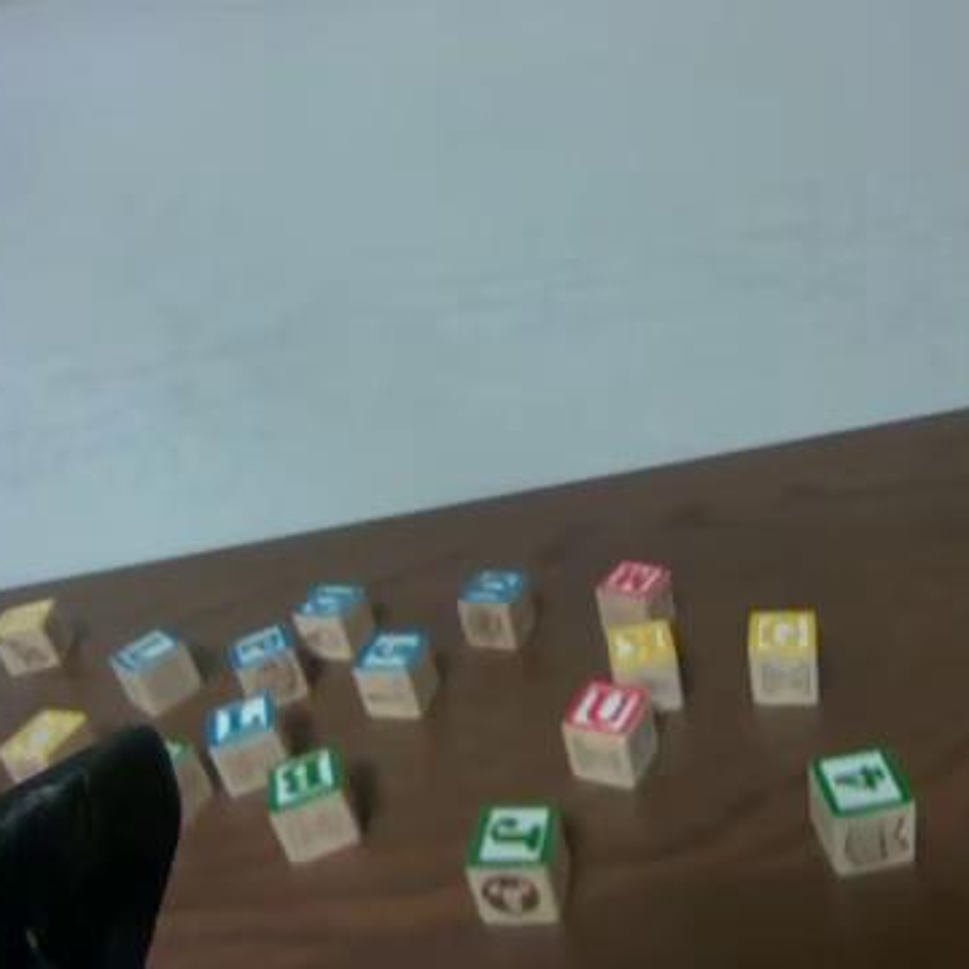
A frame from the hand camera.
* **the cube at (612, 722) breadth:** 1.6 in
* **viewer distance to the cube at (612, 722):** 14.5 in
